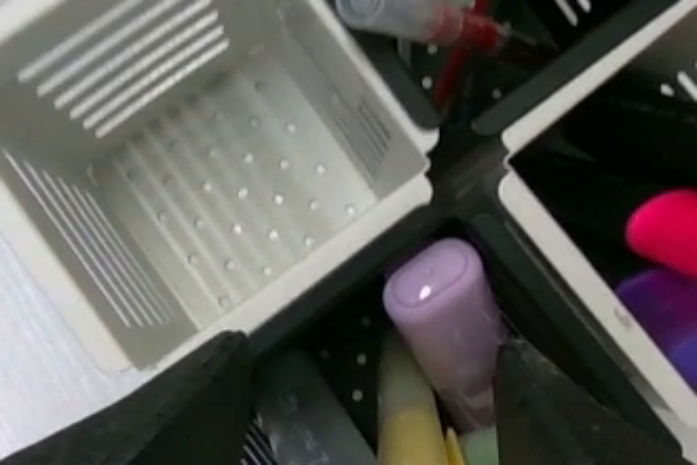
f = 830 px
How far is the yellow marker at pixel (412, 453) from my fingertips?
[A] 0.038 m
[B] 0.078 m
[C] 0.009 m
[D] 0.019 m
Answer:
[A]
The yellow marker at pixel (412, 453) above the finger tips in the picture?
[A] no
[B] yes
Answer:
[A]
